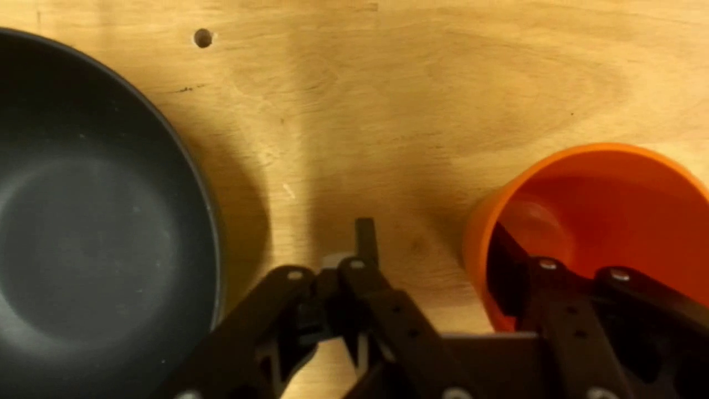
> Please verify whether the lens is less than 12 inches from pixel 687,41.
Yes.
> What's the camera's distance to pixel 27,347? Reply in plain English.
Pixel 27,347 sits 8 inches from the camera.
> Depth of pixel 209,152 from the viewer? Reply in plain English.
Pixel 209,152 is at a depth of 8 inches.
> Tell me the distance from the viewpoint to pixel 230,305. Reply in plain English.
Pixel 230,305 is at a depth of 8 inches.
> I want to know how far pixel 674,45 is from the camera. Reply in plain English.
Seen from the camera, pixel 674,45 lies at a depth of 9 inches.
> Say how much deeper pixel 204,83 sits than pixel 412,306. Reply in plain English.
Relative to pixel 412,306, pixel 204,83 is further back by 4 inches.
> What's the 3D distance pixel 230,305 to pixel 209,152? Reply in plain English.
The direct distance between pixel 230,305 and pixel 209,152 works out to 3 inches.
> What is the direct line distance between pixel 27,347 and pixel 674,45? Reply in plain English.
distance from pixel 27,347 to pixel 674,45 is roughly 15 inches
